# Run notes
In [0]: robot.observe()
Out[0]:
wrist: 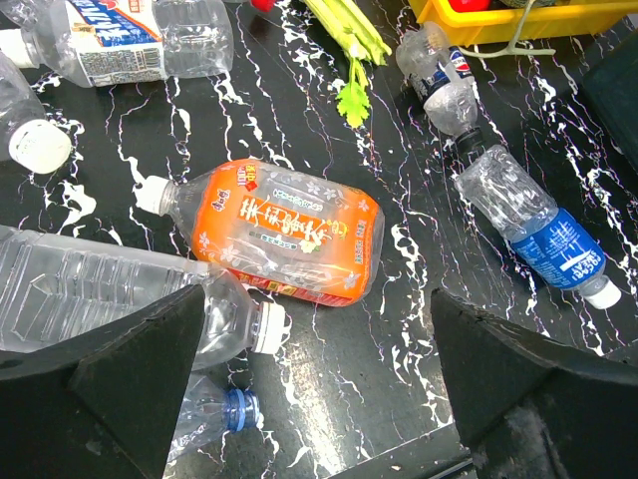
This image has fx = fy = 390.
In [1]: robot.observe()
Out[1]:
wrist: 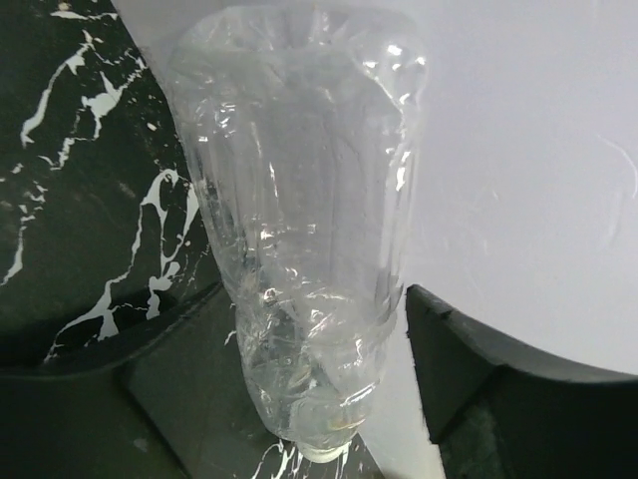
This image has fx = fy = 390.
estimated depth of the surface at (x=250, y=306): 15.1 centimeters
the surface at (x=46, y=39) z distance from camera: 10.7 centimeters
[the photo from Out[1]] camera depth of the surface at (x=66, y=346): 10.4 centimeters
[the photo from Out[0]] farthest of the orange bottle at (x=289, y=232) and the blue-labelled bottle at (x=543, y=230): the blue-labelled bottle
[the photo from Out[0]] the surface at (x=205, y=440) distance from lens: 28.2 centimeters
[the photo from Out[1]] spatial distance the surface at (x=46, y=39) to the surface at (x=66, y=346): 8.5 centimeters
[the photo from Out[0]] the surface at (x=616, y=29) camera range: 63.4 centimeters
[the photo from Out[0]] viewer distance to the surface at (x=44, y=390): 6.4 centimeters
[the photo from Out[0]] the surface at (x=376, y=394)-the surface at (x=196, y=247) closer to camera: the surface at (x=196, y=247)
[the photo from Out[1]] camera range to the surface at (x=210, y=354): 12.8 centimeters
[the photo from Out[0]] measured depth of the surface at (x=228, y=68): 41.2 centimeters
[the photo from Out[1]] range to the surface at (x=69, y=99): 11.2 centimeters
